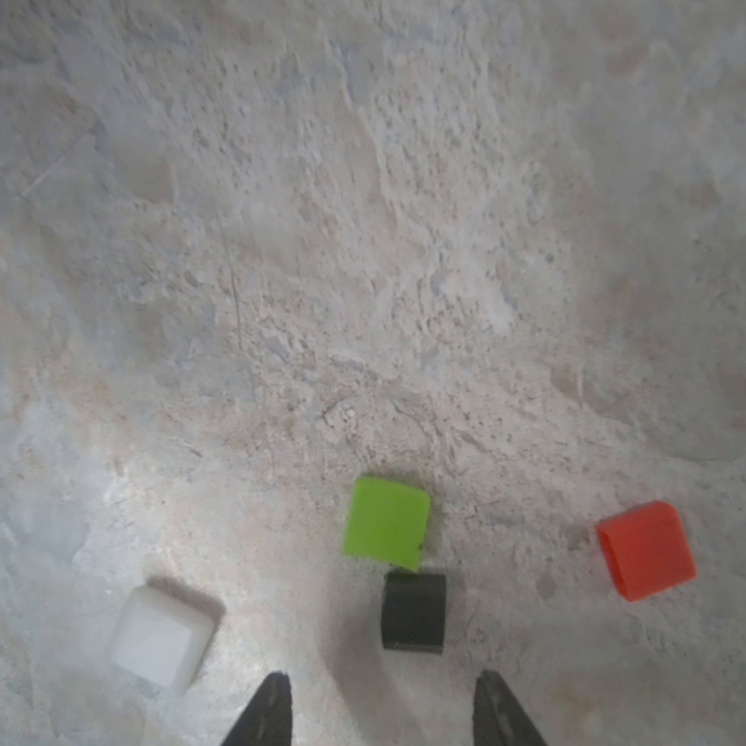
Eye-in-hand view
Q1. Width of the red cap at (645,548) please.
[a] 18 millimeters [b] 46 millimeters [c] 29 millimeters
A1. a

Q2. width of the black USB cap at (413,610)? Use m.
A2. 0.015 meters

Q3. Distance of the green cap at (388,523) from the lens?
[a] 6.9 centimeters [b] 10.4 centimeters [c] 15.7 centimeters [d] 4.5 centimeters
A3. b

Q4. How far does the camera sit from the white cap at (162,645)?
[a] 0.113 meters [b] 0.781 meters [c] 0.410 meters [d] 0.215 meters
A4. a

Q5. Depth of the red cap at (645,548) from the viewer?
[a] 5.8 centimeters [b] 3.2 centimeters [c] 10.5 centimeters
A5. c

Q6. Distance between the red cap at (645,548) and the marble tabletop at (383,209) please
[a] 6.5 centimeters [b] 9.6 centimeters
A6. b

